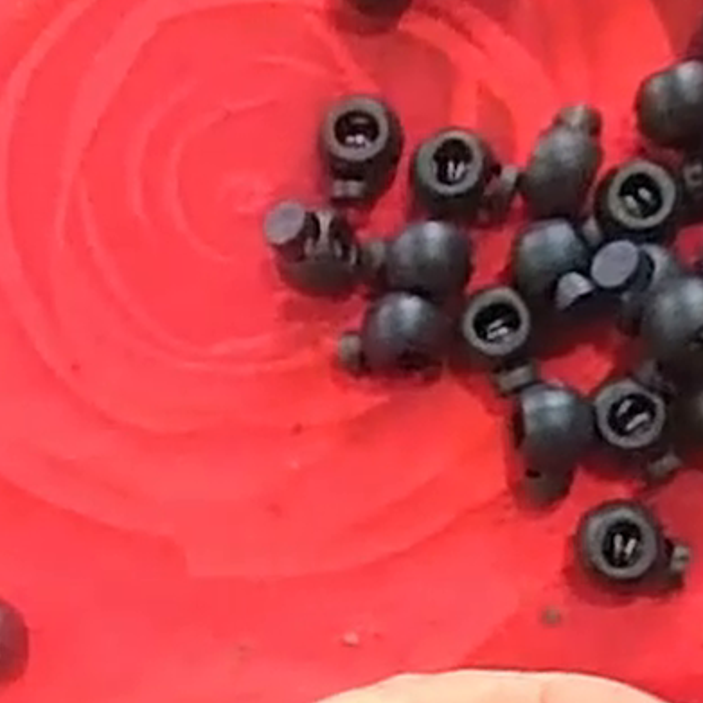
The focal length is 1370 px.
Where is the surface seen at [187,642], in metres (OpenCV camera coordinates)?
(-0.030, 0.054, 0.249)

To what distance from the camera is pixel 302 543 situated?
9.84 inches

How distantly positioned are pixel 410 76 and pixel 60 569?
0.371 feet

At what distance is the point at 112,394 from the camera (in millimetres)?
259

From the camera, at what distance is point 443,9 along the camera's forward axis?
0.261 meters

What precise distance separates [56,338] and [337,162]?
63 millimetres

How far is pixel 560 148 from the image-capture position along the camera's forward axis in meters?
0.242

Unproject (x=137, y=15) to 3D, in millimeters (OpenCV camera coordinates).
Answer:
(-41, -64, 269)

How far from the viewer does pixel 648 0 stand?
0.256m

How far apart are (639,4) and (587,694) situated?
13.2cm

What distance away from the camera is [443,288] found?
0.242 m

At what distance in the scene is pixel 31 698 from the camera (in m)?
0.250

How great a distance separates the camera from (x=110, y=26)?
0.269m

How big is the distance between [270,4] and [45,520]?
10.7 centimetres

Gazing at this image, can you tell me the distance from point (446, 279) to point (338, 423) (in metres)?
0.033

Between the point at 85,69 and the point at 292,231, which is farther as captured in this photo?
the point at 85,69

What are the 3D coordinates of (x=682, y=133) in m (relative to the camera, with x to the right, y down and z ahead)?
(0.057, -0.037, 0.241)

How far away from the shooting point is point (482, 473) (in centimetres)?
24.8

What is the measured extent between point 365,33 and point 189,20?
3.5cm
